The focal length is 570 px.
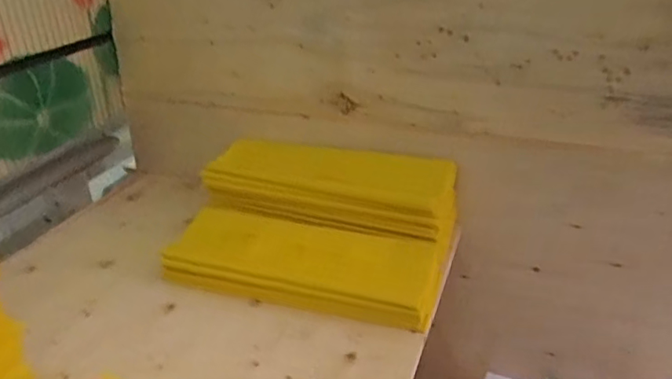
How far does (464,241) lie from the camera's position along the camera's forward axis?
3.094 ft

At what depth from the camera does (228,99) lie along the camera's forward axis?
3.313ft

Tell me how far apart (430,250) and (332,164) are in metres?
0.18

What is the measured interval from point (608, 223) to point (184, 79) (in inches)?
29.79

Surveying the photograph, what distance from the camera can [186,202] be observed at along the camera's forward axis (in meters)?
1.00

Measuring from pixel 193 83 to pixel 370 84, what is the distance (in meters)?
0.34

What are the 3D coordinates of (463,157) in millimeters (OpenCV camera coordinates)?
(198, -49, 884)

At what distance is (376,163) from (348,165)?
0.209ft

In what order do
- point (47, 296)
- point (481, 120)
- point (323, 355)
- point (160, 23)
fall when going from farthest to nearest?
1. point (160, 23)
2. point (481, 120)
3. point (47, 296)
4. point (323, 355)

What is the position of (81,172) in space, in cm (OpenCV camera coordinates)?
(-50.5, -3.3, 113.1)

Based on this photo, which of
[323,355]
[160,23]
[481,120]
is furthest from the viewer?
[160,23]

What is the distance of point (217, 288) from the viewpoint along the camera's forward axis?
2.518 ft

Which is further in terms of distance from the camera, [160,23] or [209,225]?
[160,23]

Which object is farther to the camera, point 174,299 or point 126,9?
point 126,9

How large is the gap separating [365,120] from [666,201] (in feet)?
1.49

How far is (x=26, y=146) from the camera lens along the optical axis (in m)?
0.89

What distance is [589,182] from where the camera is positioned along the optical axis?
84.3 centimetres

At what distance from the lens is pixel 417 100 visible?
871 millimetres

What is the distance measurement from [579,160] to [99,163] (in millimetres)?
878

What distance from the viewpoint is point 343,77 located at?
2.941 ft

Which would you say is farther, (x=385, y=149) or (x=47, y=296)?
(x=385, y=149)

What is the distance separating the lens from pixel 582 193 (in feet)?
2.80

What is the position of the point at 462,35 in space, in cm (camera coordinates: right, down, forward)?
(18.4, -22.4, 83.3)
